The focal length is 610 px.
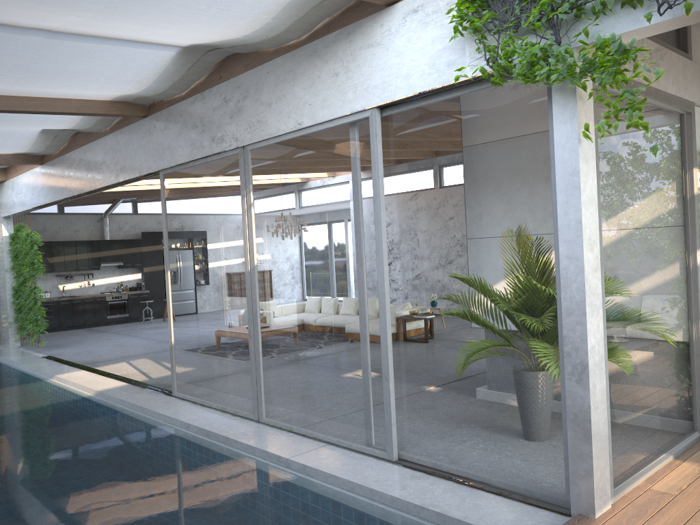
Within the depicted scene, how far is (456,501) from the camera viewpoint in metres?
3.91

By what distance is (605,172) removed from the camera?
381cm

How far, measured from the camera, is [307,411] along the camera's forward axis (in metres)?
5.45

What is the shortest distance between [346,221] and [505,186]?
4.78 feet

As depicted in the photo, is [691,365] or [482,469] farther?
[691,365]

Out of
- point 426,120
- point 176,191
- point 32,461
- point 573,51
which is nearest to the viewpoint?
point 573,51

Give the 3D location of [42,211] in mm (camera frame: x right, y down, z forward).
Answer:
(-7974, -1319, 15697)

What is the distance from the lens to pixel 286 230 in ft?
18.2

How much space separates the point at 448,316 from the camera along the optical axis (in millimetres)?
4332

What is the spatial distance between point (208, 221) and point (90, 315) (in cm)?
1083

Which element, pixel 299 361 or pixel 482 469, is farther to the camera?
pixel 299 361

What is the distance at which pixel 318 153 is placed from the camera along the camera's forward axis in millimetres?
5149

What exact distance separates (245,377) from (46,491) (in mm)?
2070

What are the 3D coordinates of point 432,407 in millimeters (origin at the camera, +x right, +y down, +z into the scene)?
(609, 1069, 4482)

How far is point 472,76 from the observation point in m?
3.96

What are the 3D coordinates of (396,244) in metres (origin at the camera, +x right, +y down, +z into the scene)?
(0.36, -0.14, 4.66)

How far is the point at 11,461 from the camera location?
5389 mm

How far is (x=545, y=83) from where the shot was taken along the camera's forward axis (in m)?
3.53

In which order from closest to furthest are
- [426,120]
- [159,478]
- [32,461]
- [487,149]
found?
[487,149]
[426,120]
[159,478]
[32,461]

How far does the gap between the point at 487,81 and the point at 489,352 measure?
1.80 meters

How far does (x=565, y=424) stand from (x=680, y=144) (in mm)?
2499

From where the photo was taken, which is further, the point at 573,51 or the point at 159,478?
the point at 159,478

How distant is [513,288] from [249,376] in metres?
3.17
